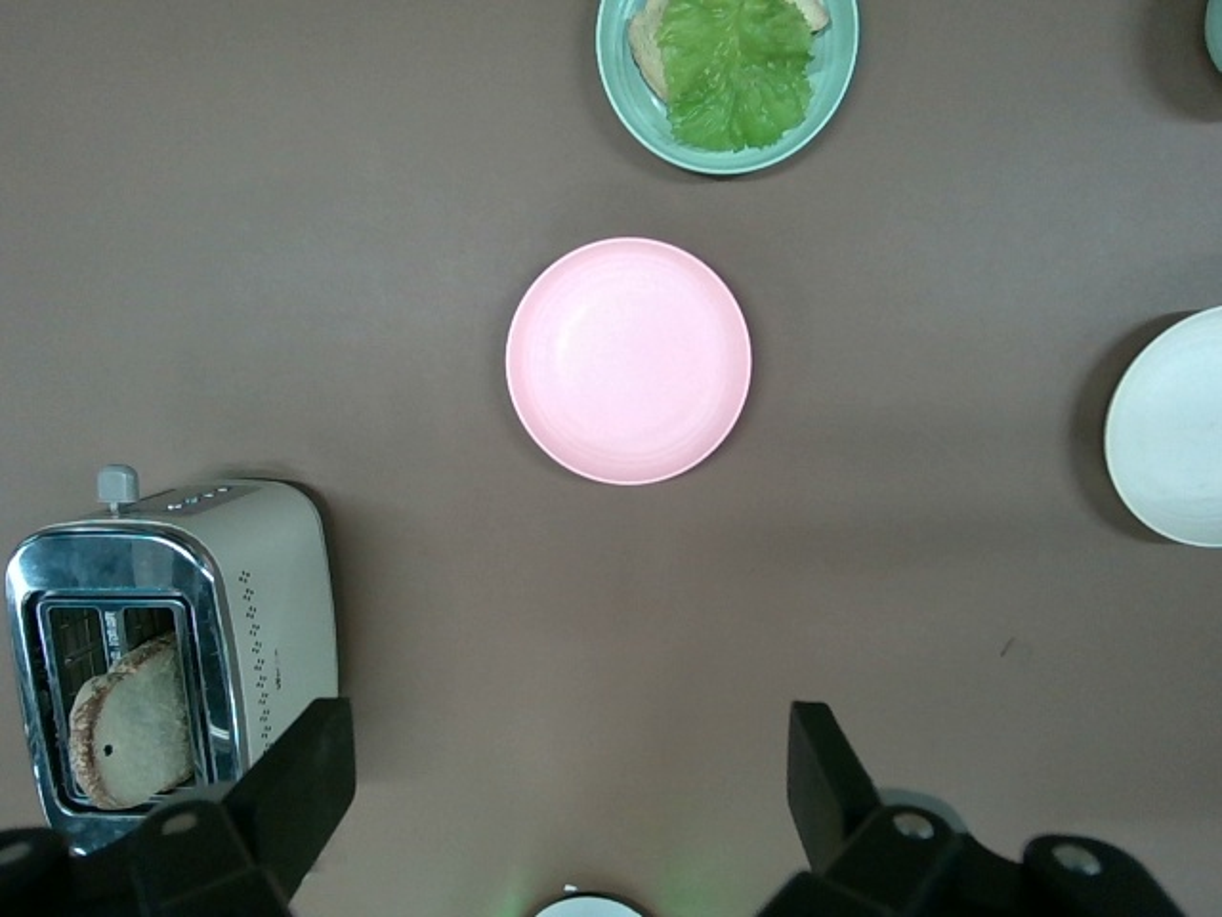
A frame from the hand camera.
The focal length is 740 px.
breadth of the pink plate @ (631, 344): 19.9 cm
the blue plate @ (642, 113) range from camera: 57.5 cm
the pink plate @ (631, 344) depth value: 61.8 cm
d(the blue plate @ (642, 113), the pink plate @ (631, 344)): 17.9 cm
